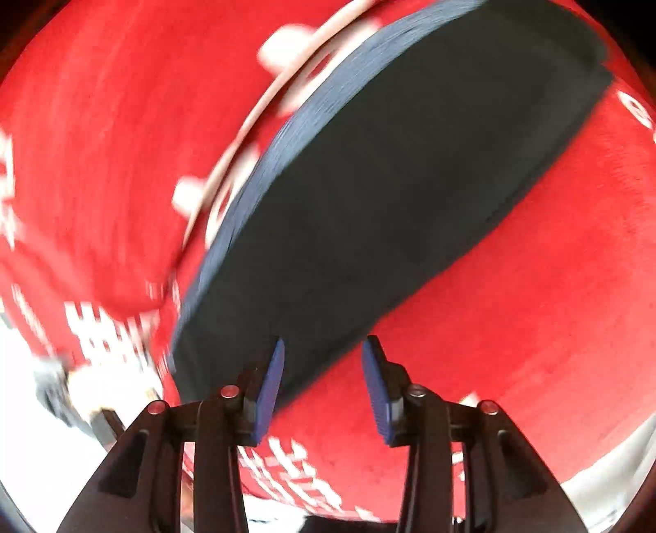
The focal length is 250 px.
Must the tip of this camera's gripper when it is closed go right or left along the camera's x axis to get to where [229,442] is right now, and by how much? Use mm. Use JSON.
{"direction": "left", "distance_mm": 25}

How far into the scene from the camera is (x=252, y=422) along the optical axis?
0.066 meters

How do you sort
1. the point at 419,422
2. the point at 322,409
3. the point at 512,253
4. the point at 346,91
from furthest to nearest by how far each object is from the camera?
the point at 322,409
the point at 346,91
the point at 512,253
the point at 419,422

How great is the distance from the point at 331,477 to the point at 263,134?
13.96 inches

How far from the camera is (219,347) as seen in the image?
0.271 metres

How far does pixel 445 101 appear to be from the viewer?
108 mm

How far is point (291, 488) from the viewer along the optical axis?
0.762ft

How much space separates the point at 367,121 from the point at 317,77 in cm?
10.7

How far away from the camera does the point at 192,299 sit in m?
0.305

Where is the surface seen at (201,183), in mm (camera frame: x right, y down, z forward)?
(-136, -109, 249)

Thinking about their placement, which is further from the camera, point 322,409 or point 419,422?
point 322,409

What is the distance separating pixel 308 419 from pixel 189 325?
8.80 inches

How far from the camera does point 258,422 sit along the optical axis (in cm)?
6.7

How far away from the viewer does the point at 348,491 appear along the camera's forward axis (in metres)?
0.176

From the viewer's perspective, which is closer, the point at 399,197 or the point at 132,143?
the point at 399,197

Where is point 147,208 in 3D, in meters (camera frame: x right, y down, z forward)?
(-0.222, -0.091, 0.257)

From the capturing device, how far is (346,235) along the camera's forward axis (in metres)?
0.151

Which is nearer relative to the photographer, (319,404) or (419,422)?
(419,422)

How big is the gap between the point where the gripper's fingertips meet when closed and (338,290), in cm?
4.1

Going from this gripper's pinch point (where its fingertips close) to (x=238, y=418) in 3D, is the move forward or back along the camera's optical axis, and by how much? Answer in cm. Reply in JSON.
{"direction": "back", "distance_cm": 6.2}

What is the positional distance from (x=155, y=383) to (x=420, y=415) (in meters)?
0.795

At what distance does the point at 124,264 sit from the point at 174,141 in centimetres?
23.6

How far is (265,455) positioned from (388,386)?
263mm

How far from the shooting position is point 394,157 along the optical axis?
13.1 centimetres

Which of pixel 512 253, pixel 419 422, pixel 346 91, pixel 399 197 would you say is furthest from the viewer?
pixel 346 91

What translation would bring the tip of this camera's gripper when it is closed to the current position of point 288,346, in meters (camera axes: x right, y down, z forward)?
(-0.027, 0.015, 0.061)

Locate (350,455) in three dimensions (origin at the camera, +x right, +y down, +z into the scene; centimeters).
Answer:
(2.4, 14.3, 17.0)
